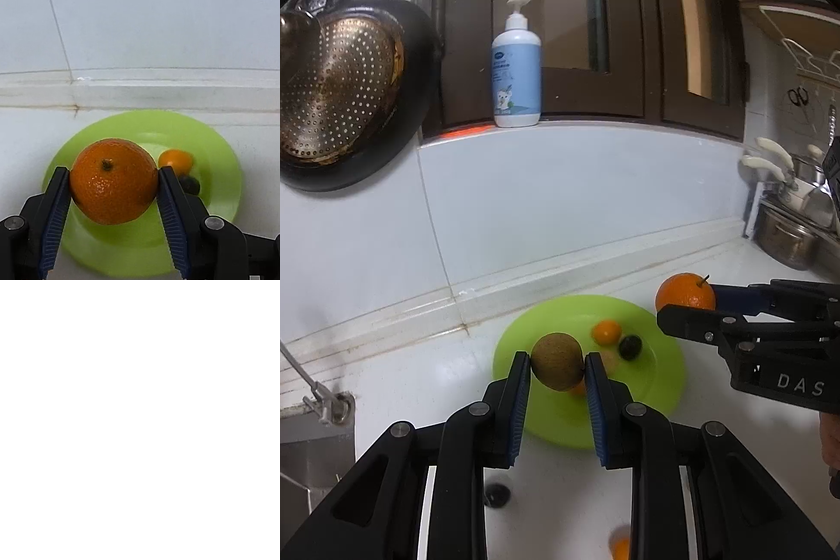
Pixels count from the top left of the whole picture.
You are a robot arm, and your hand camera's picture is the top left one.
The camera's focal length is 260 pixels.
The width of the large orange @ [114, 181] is 3.8 cm.
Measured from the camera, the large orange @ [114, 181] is 10.2 cm away.
